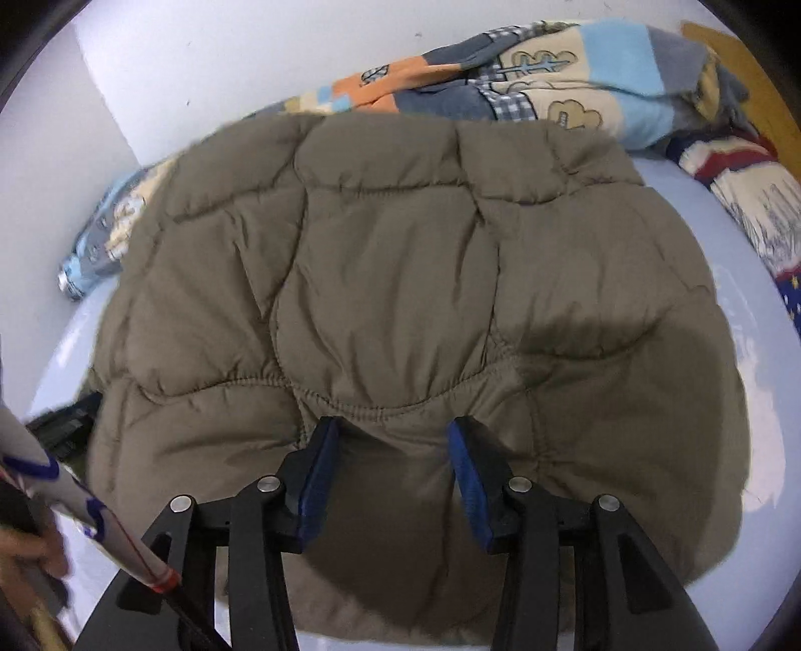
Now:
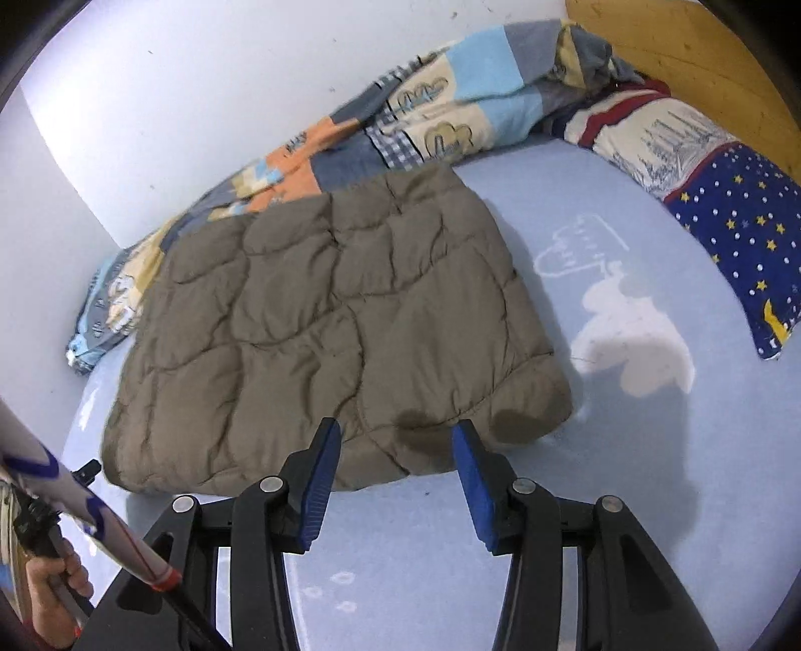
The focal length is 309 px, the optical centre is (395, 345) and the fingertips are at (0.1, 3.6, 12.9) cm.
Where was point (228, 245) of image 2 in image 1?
[268, 158]
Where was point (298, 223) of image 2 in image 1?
[412, 154]
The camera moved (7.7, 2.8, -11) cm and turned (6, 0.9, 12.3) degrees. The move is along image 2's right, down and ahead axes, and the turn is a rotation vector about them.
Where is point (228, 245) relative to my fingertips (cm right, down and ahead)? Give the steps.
In image 1: (268, 158)
Lens distortion: too large to triangulate
Depth by eye ≈ 27.0 cm
Right of the camera ≈ -17.1 cm
Down from the camera ≈ -10.2 cm
From the fingertips = (right, down, depth) − fingertips = (-17.1, -10.2, 27.0) − (0.1, 3.6, 12.9) = (-17.2, -13.8, 14.1) cm
Is that point where the fingertips would close? no
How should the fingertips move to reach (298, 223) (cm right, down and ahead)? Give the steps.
In image 1: (412, 154)
Lens distortion: too large to triangulate
Depth by eye ≈ 26.1 cm
Right of the camera ≈ -9.0 cm
Down from the camera ≈ -11.4 cm
From the fingertips = (right, down, depth) − fingertips = (-9.0, -11.4, 26.1) − (0.1, 3.6, 12.9) = (-9.1, -15.0, 13.2) cm
Is that point where the fingertips would close? no
